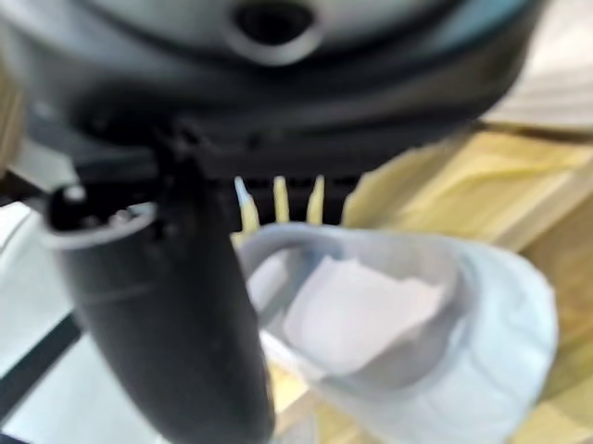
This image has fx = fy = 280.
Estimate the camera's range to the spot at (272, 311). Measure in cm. 14.5 centimeters
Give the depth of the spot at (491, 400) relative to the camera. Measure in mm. 84 millimeters
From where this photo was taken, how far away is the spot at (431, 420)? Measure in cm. 8.9 centimeters
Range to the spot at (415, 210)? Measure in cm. 15.5 centimeters
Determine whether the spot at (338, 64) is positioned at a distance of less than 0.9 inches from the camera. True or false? false
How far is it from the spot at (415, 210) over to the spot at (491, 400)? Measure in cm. 9.5 centimeters
